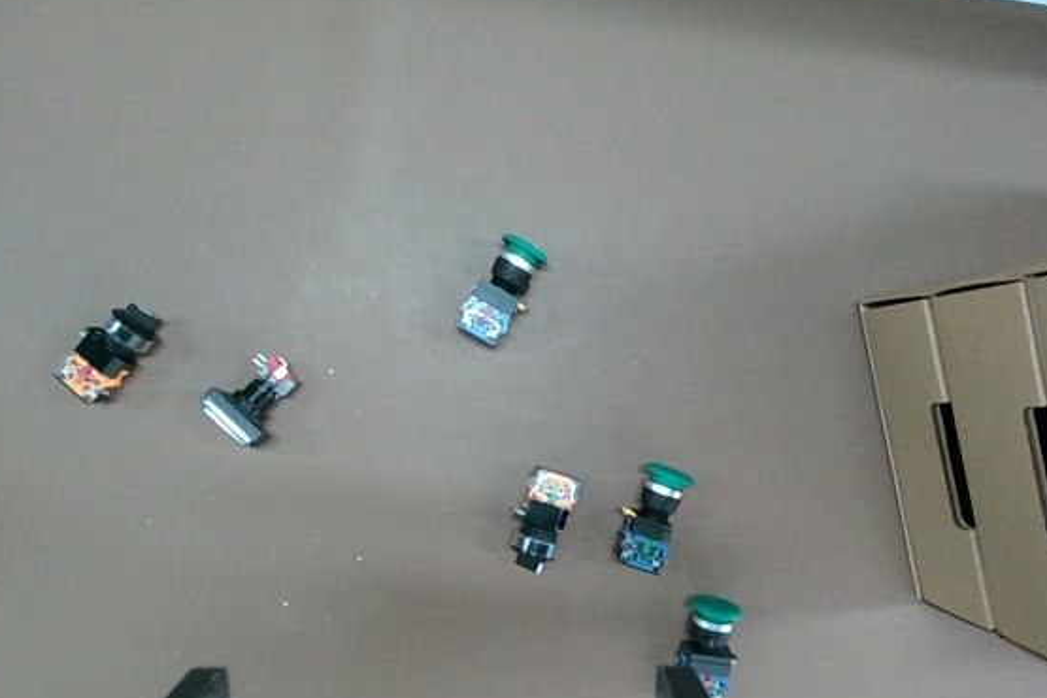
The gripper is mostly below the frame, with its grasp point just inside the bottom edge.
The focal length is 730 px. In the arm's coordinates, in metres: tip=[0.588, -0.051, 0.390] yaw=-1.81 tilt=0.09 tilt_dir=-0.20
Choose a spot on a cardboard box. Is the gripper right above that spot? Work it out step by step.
Cardboard box: pixel (997, 451)
Spot straight below the gripper: (474, 489)
Error right in the image ≈ 0.324 m
Error up in the image ≈ 0.033 m
Image right, in the arm's axes = (cos(yaw), sin(yaw)) = (cos(-1.81), sin(-1.81)) = (-0.237, -0.972)
Image up, in the arm's axes = (-sin(yaw), cos(yaw)) = (0.972, -0.237)
Move = error right × image right + error up × image up = 0.324 × (-0.237, -0.972) + 0.033 × (0.972, -0.237) = (-0.045, -0.323) m
Goal = tip + move = (0.588, -0.051) + (-0.045, -0.323) = (0.543, -0.374) m
Distance to move = √((-0.045)² + (-0.323)²) = 0.326 m
Lined up (within 0.02 m)? 0.326 ≥ 0.02, so no
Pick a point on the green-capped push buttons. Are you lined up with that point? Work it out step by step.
Green-capped push buttons: pixel (659, 517)
Spot straight below the gripper: (474, 489)
Error right in the image ≈ 0.138 m
Error up in the image ≈ -0.021 m
Image right, in the arm's axes = (cos(yaw), sin(yaw)) = (cos(-1.81), sin(-1.81)) = (-0.237, -0.972)
Image up, in the arm's axes = (-sin(yaw), cos(yaw)) = (0.972, -0.237)
Move = error right × image right + error up × image up = 0.138 × (-0.237, -0.972) + (-0.021) × (0.972, -0.237) = (-0.053, -0.129) m
Goal = tip + move = (0.588, -0.051) + (-0.053, -0.129) = (0.535, -0.180) m
Distance to move = √((-0.053)² + (-0.129)²) = 0.139 m
Lined up (within 0.02 m)? 0.139 ≥ 0.02, so no
